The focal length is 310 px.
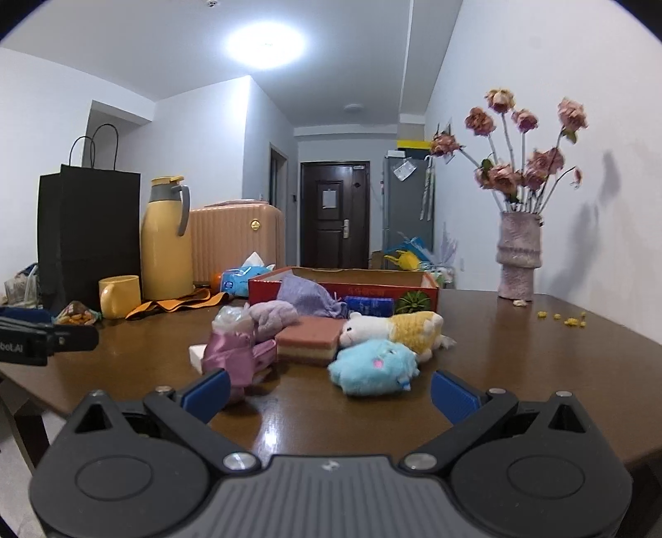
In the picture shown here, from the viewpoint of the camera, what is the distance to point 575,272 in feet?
2.24

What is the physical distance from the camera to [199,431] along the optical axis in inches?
2.56

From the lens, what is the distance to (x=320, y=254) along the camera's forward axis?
5.08m

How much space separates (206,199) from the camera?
2919mm

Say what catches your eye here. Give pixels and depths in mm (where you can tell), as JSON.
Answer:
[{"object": "blue plush", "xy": [374, 366], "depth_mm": 276}, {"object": "white wedge sponge", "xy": [196, 353]}, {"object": "lilac cloth", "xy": [306, 298], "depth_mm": 459}, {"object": "red cardboard box", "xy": [265, 289], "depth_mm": 522}, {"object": "layered brown sponge block", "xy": [310, 341], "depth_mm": 345}, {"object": "yellow flask", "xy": [165, 244], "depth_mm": 650}]

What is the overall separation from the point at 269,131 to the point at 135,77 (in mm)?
1868

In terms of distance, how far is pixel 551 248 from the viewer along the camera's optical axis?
0.83 m

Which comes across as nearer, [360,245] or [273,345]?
[273,345]

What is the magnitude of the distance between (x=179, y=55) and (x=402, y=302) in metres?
3.15

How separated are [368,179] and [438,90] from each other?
244.0cm

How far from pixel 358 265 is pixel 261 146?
2.52m

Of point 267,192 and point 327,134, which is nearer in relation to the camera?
point 267,192

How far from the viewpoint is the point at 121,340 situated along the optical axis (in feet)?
1.30

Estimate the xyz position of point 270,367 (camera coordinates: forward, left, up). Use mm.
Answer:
(340, 70, -78)

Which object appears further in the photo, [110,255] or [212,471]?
[110,255]

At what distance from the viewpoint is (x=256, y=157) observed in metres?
3.16

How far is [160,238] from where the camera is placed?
642 millimetres

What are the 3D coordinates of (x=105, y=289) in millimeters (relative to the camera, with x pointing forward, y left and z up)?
(464, 425, 19)
